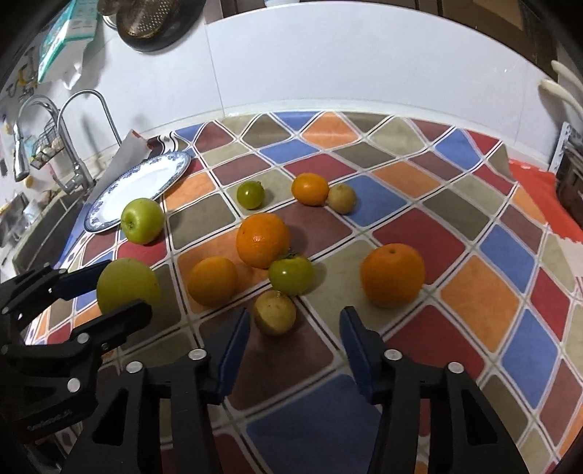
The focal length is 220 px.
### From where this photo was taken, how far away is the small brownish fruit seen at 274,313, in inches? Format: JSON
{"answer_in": 4.8}

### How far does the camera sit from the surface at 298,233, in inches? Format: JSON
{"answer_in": 7.5}

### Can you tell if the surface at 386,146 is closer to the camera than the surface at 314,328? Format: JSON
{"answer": false}

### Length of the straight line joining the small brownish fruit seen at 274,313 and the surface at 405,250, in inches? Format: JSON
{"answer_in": 3.4}

